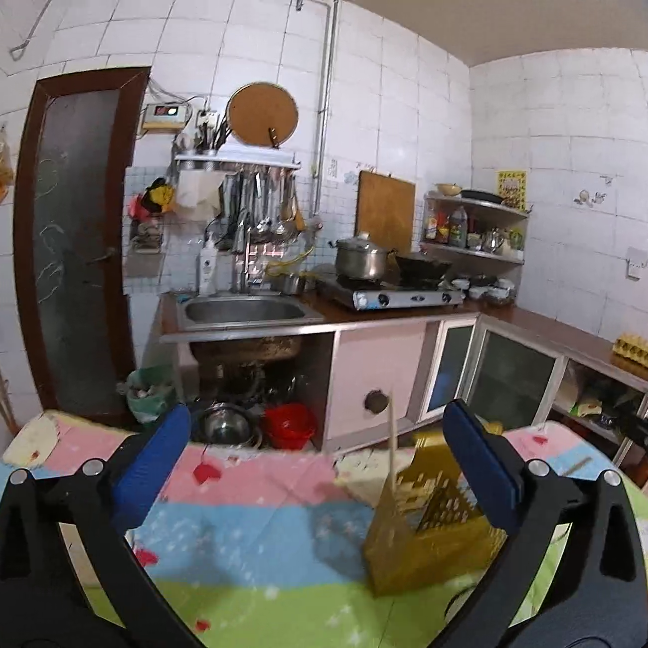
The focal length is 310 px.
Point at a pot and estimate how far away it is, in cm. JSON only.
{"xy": [359, 258], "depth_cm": 131.5}
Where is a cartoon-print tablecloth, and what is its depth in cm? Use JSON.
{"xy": [225, 538], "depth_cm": 27.1}
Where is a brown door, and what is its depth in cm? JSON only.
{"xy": [75, 239], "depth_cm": 108.3}
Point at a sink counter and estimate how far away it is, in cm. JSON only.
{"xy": [245, 312], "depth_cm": 117.0}
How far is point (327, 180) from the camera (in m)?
1.54
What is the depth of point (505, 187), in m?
1.77
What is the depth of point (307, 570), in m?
0.24
